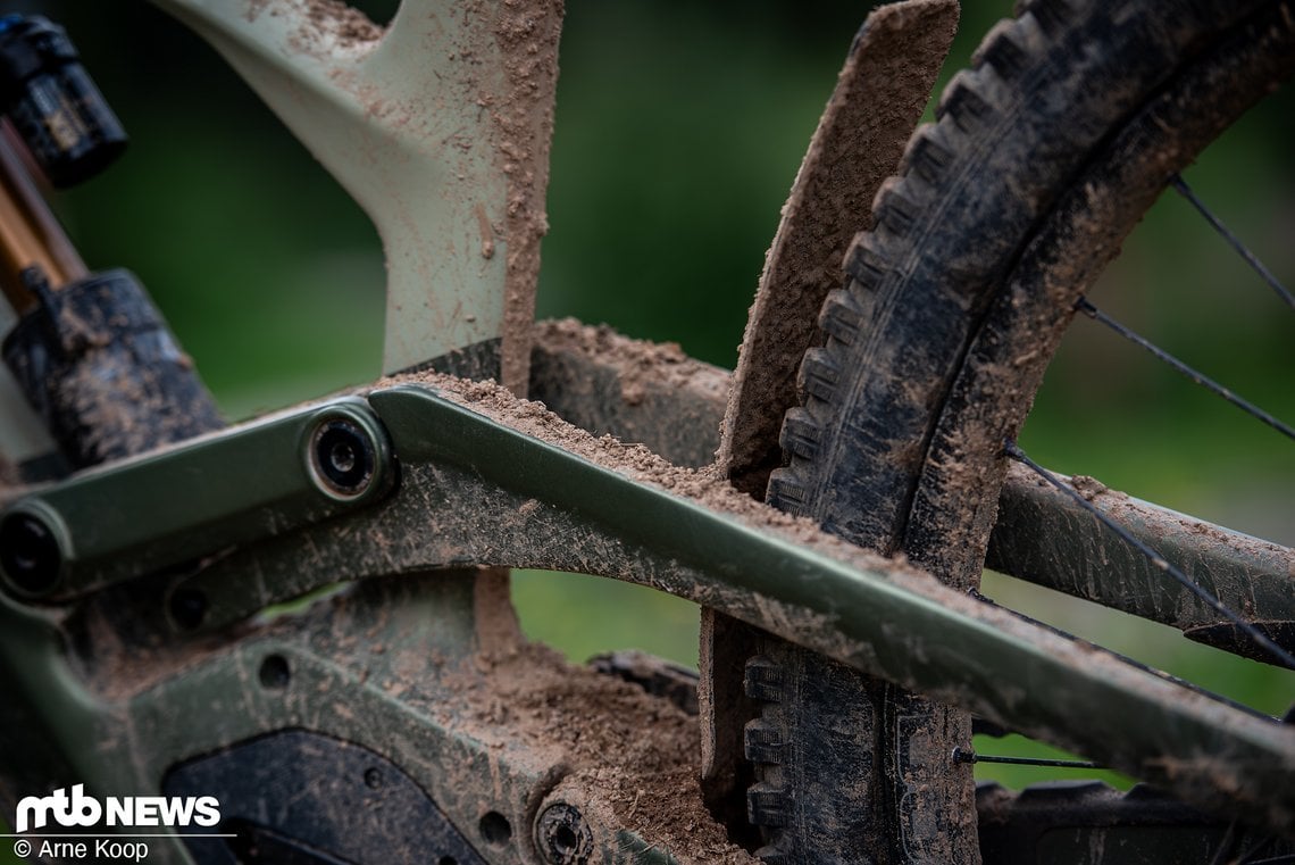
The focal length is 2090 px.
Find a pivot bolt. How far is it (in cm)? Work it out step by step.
Position in the image: (343, 457)
Edge pixels: (332, 418), (352, 498)
Apparent span = sqrt((352 - 332)^2 + (498 - 418)^2) = 82 px
True span: about 2.0 cm
Depth = focal length * true span / apparent span = 2090 * 2.0 / 82 = 51.0 cm
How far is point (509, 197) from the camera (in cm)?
51.9
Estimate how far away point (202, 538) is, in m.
0.54
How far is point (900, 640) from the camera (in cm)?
43.1
